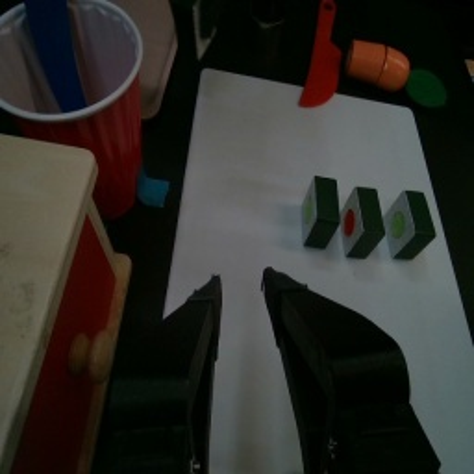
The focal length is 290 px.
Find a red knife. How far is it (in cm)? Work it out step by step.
Location: (321, 56)
Edges: (313, 52), (342, 58)
Apparent size = √((342 − 313)² + (58 − 52)²) = 30 px
Real size ≈ 3.8 cm
Distance = focal length × real size / apparent size = 290 × 3.8 / 30 = 36.7 cm
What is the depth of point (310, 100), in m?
0.327
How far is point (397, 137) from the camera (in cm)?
32.0
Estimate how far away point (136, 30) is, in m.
0.192
